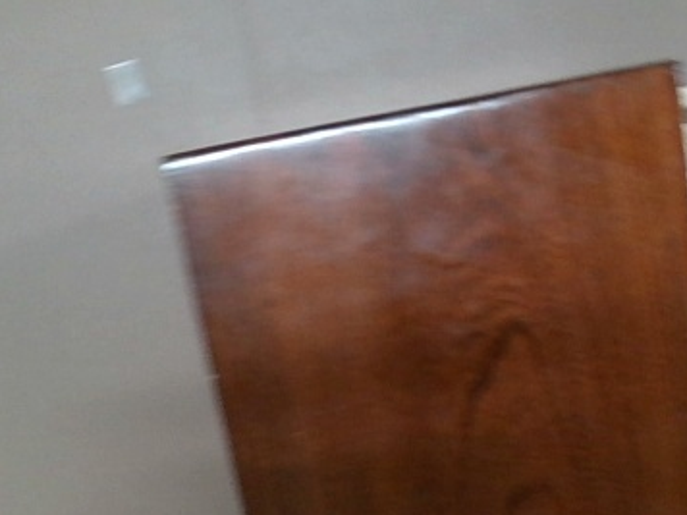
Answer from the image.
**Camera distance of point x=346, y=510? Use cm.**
Roughly 38.6cm.

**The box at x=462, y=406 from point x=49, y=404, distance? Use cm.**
Somewhere around 36.4cm.

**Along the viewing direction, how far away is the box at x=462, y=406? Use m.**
That's 0.382m.

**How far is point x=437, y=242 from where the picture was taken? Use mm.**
Looks like 374mm.

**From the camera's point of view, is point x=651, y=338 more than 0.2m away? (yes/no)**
Yes.

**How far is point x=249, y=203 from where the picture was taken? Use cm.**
I'd estimate 37.1cm.

